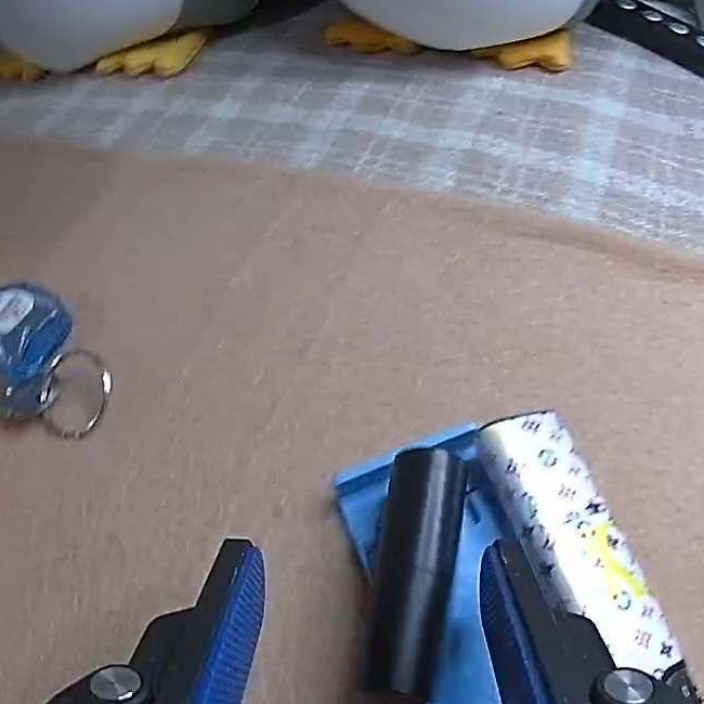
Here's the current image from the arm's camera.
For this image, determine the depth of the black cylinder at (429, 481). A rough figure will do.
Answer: 13 cm.
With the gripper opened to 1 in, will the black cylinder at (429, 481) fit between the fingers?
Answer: Yes.
